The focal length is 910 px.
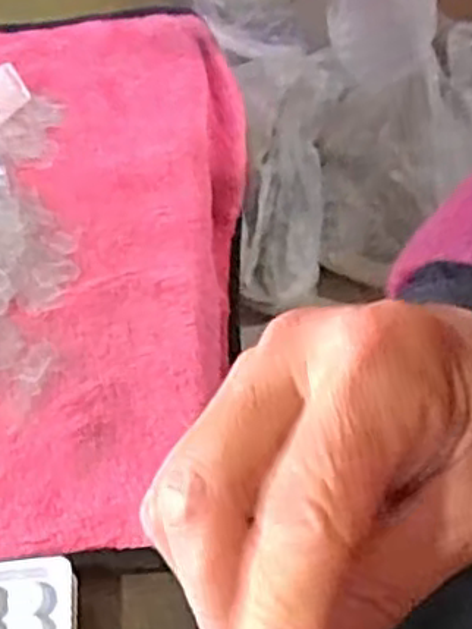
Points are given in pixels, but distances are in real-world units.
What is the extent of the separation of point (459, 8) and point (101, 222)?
2.949 feet

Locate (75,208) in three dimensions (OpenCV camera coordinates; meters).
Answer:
(-0.070, -0.045, 0.397)

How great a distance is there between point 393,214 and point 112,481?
867 mm

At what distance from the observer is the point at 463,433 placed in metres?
0.216

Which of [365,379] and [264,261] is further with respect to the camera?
[264,261]

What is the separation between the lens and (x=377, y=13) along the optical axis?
3.873 ft

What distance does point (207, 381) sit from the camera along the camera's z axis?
34.9 centimetres

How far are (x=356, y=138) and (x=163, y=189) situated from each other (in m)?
0.850

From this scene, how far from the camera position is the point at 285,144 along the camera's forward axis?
1.207 m

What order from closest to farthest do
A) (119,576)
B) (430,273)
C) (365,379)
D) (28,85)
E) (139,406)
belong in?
(365,379) < (430,273) < (119,576) < (139,406) < (28,85)

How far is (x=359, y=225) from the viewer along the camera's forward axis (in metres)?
1.200

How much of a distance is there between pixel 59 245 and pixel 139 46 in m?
0.118

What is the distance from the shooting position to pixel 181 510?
20.2 cm

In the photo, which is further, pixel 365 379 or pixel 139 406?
pixel 139 406

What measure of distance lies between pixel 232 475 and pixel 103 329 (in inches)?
6.69

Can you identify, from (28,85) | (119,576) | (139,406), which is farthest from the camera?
(28,85)

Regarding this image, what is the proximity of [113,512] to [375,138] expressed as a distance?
965 millimetres

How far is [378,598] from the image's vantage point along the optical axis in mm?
211

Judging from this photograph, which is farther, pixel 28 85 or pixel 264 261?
pixel 264 261

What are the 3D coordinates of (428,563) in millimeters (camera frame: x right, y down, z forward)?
(46, 59, 214)

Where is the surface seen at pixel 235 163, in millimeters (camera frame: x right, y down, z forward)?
(-1, -75, 471)

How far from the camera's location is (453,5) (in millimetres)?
1164

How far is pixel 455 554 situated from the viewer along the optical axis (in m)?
0.216
